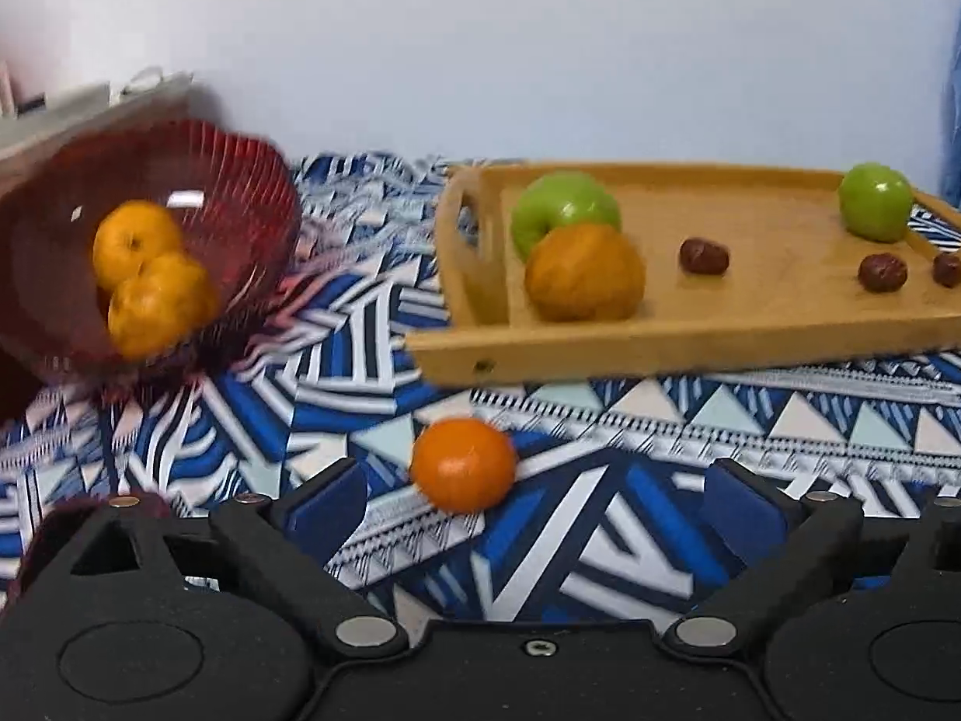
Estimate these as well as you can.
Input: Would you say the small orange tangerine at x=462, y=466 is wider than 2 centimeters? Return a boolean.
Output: True
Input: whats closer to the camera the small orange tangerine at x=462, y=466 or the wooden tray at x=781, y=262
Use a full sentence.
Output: Of the small orange tangerine at x=462, y=466 and the wooden tray at x=781, y=262, nearest the camera position is the small orange tangerine.
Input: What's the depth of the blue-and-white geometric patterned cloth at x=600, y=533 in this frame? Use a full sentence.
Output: The blue-and-white geometric patterned cloth at x=600, y=533 appears at a camera distance of 18.3 centimeters.
